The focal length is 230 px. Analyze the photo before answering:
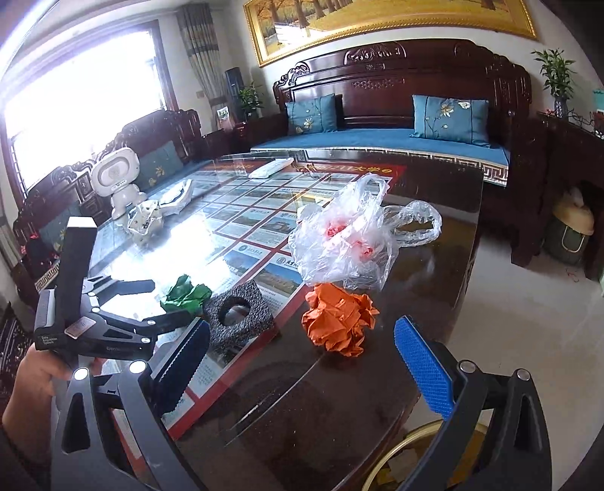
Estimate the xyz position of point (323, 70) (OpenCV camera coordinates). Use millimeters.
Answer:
(185, -1466, 1423)

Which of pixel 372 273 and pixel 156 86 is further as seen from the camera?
pixel 156 86

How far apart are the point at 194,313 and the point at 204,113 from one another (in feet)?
8.472

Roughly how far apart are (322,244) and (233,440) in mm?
197

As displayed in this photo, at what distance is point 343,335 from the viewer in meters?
0.164

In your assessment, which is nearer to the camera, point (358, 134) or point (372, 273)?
point (372, 273)

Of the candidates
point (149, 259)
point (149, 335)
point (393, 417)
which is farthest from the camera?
point (149, 259)

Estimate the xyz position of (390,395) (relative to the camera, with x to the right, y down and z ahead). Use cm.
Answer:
(6.8, 10.8, 14.3)

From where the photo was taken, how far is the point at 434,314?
7.48 inches

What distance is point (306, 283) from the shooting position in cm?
22.6

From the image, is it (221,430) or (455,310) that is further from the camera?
(455,310)

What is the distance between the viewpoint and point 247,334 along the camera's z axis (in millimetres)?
202

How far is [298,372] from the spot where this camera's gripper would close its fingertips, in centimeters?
8.0

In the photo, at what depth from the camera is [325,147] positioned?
1.173 metres

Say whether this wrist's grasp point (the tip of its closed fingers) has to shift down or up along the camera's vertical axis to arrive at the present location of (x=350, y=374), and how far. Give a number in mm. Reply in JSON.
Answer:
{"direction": "down", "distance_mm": 61}

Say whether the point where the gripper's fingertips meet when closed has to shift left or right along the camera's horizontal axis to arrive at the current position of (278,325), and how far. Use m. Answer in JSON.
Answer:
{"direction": "left", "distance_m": 0.023}

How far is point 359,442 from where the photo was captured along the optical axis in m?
0.119

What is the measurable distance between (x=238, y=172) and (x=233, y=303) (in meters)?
0.651

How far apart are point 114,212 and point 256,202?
2.788ft

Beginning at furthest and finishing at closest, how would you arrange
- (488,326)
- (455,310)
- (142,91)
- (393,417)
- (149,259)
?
(142,91) > (488,326) > (149,259) > (455,310) > (393,417)

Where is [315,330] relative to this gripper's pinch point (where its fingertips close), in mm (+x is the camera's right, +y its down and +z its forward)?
(10, 22, 42)

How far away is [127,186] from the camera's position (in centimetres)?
82.9

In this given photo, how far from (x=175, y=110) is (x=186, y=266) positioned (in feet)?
7.613

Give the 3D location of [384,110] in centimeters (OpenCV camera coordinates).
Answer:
(58.5, -100.4, 132.6)

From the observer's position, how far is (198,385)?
17.8cm

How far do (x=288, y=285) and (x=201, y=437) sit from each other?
0.617 ft

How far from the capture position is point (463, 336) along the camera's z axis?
609mm
